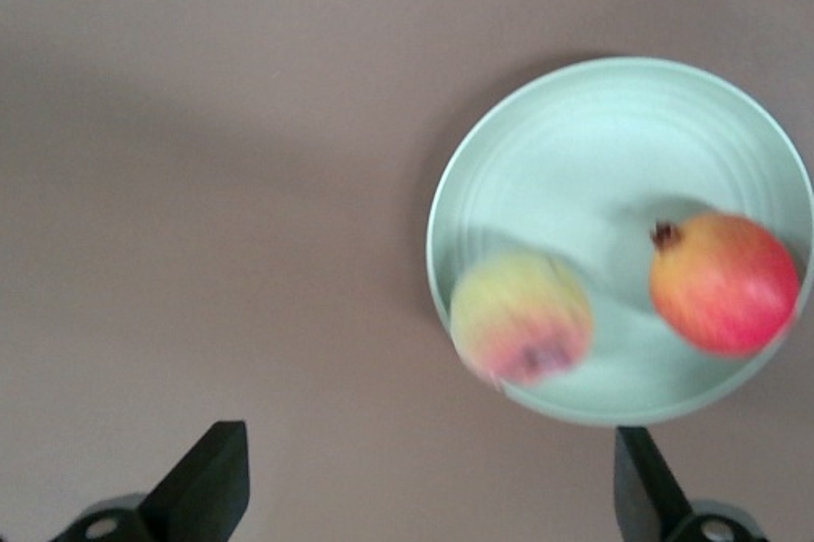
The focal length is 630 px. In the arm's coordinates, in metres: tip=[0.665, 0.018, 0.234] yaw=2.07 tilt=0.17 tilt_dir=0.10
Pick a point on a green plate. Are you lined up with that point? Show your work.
Green plate: pixel (608, 149)
Where the gripper would land: (479, 211)
Error right in the picture ≈ 0.076 m
Error up in the picture ≈ 0.038 m
Picture right, in the arm's axes = (cos(yaw), sin(yaw)) = (cos(2.07), sin(2.07)) = (-0.479, 0.878)
Picture up, in the arm's axes = (-sin(yaw), cos(yaw)) = (-0.878, -0.479)
Move = error right × picture right + error up × picture up = 0.076 × (-0.479, 0.878) + 0.038 × (-0.878, -0.479) = (-0.070, 0.049) m
Target = tip + move = (0.665, 0.018) + (-0.070, 0.049) = (0.595, 0.067) m
Length of the move = √((-0.070)² + 0.049²) = 0.085 m
Lined up (within 0.02 m)? 0.085 ≥ 0.02, so no
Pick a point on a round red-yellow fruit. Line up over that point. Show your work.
Round red-yellow fruit: pixel (722, 273)
Where the gripper would land: (479, 211)
Error right in the picture ≈ 0.128 m
Error up in the picture ≈ -0.015 m
Picture right, in the arm's axes = (cos(yaw), sin(yaw)) = (cos(2.07), sin(2.07)) = (-0.479, 0.878)
Picture up, in the arm's axes = (-sin(yaw), cos(yaw)) = (-0.878, -0.479)
Move = error right × picture right + error up × picture up = 0.128 × (-0.479, 0.878) + (-0.015) × (-0.878, -0.479) = (-0.048, 0.120) m
Target = tip + move = (0.665, 0.018) + (-0.048, 0.120) = (0.617, 0.138) m
Length of the move = √((-0.048)² + 0.120²) = 0.129 m
Already lined up (within 0.02 m)? 0.129 ≥ 0.02, so no
